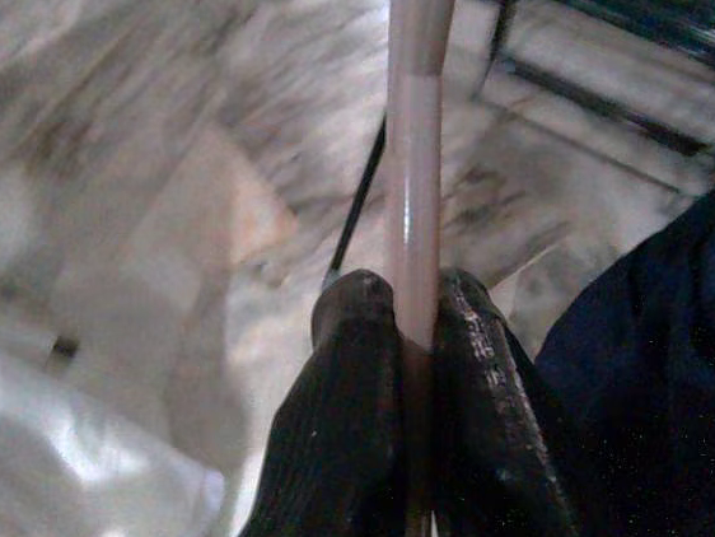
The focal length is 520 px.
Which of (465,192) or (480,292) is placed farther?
(465,192)

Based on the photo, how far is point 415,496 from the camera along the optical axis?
7.2 centimetres

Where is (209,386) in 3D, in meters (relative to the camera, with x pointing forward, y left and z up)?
(0.755, 0.215, -0.172)

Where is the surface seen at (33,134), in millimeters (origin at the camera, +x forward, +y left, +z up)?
(927, 584, 242)

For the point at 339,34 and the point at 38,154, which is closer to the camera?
the point at 38,154

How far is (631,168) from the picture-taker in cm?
99.7

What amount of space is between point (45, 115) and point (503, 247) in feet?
2.843

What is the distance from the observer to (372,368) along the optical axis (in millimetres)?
63

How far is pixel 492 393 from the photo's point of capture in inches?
2.42

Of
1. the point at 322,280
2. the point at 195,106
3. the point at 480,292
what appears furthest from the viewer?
the point at 195,106

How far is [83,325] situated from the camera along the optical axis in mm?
794

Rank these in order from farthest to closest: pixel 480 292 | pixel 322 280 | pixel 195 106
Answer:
pixel 195 106, pixel 322 280, pixel 480 292

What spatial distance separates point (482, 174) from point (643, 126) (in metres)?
0.367

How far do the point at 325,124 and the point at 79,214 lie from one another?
0.468 meters

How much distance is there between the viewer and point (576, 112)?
106.2 centimetres

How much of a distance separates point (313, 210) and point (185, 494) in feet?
1.623

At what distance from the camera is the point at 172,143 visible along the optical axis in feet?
3.099

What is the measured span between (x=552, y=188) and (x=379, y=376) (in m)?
0.982

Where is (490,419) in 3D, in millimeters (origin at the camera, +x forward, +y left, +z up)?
(59, -15, -17)

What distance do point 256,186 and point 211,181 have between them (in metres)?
0.079

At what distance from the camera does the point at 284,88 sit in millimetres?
1037

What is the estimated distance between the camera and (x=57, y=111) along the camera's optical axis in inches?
37.47

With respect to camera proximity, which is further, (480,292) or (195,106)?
(195,106)
